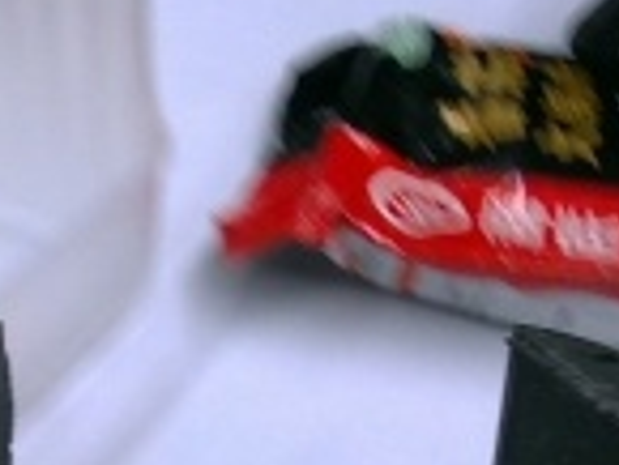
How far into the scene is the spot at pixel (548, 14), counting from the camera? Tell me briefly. Roughly 17.3 in.
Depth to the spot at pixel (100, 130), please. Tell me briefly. 10.3 in.
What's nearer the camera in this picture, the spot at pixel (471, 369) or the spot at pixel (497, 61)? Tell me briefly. The spot at pixel (471, 369) is closer to the camera.
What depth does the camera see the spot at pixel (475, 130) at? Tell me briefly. 11.9 in or so.
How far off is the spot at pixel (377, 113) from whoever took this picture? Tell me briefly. About 12.0 in from the camera.
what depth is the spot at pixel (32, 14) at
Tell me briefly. 10.0 in from the camera.
